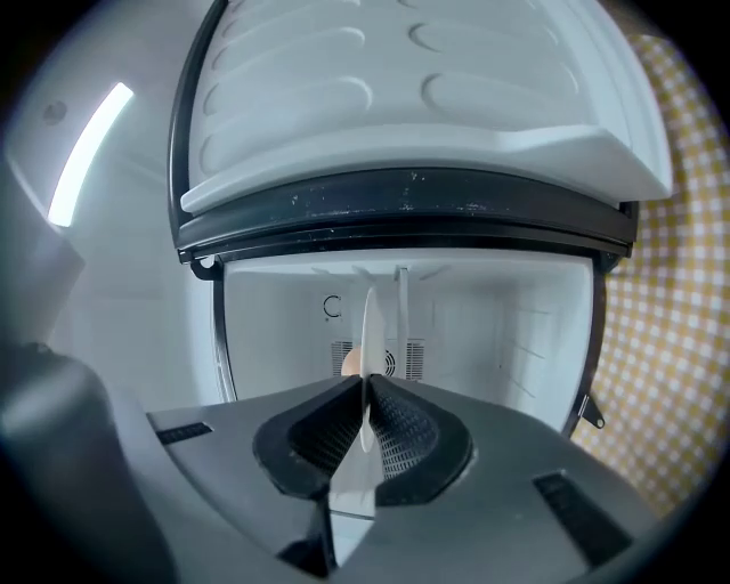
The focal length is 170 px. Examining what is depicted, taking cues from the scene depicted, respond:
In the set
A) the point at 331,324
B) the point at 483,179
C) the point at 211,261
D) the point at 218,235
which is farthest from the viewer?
the point at 331,324

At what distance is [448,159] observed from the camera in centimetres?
6.9

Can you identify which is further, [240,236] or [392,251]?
[392,251]

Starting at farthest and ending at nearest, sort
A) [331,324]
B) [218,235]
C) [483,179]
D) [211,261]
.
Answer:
[331,324], [211,261], [218,235], [483,179]

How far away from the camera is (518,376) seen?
218mm

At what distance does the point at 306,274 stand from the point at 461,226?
156mm

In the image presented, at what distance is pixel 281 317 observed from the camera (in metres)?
0.255

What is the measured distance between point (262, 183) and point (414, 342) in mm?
343

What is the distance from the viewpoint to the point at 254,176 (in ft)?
0.283

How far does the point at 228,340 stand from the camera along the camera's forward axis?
6.59 inches

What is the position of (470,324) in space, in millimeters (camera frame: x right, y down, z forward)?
(207, 66, 312)

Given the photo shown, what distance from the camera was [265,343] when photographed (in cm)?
22.0

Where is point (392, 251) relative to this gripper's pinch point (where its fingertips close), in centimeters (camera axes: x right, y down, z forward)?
(2.8, -8.5, 3.0)

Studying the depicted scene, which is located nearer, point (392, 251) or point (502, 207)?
point (502, 207)

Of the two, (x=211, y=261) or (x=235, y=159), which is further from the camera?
(x=211, y=261)

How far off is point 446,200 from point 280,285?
0.798ft

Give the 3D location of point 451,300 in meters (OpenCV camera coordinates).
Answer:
(0.166, 0.018, 0.320)

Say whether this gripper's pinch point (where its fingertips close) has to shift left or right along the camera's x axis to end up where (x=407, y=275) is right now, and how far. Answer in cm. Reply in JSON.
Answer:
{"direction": "right", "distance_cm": 4.9}

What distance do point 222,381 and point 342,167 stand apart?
265 millimetres

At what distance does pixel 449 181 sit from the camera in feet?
0.244

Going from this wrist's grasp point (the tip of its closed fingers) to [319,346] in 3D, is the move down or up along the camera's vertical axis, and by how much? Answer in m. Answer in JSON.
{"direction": "down", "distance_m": 0.068}

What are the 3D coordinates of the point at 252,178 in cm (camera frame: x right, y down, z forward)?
(-7.3, -7.2, 8.7)

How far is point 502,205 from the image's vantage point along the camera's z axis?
0.239ft

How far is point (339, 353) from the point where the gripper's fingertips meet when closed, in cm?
27.2

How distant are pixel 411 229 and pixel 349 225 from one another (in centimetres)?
3.7

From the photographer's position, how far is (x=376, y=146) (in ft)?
0.242

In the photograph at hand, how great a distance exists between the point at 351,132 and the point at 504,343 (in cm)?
37.9
